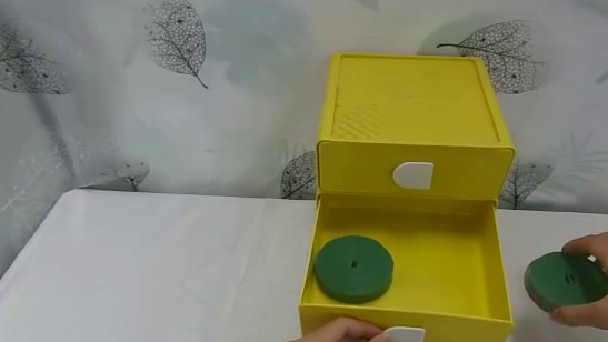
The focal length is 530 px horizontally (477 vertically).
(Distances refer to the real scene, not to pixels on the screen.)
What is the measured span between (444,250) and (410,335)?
0.150 m

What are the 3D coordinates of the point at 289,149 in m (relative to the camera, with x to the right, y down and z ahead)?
(-0.020, -0.034, 0.764)

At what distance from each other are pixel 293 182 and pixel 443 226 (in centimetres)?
28.1

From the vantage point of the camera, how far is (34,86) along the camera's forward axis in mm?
683

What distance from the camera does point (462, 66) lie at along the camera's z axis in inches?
24.30

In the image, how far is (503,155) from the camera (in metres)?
0.487

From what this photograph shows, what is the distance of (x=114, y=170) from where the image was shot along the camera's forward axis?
76.9 centimetres

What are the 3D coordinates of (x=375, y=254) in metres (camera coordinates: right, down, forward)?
(0.075, 0.097, 0.537)

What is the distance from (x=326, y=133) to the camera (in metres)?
0.511

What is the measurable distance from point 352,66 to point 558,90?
0.269 m

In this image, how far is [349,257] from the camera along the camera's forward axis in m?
0.536

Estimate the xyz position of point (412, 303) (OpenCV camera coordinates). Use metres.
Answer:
(0.108, 0.146, 0.508)

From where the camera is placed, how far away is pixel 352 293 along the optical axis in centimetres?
51.6

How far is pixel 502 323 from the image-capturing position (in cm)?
44.1

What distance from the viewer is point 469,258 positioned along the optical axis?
0.551m

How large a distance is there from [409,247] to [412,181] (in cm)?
10.1
